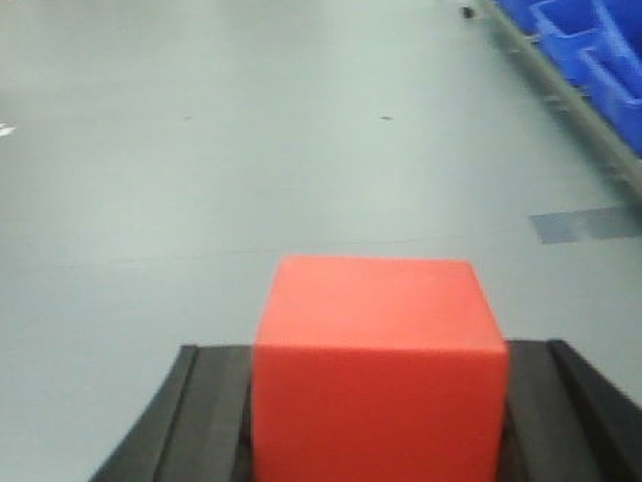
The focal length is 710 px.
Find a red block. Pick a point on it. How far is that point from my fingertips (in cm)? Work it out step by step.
Where the fingertips would meet: at (370, 373), depth ≈ 12.0 cm
Red block: at (381, 352), depth ≈ 9.8 cm
Ahead = object depth - fingertip depth = 9.8 - 12.0 = -2.2 cm
Right of the fingertips ≈ 0.2 cm
Down from the fingertips ≈ -0.8 cm
Straight-line distance = sqrt(ahead^2 + right^2 + down^2) = sqrt((-2.2)^2 + 0.2^2 + (-0.8)^2) = 2.3 cm
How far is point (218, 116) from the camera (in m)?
2.54
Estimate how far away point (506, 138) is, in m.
2.23
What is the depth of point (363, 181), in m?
2.08
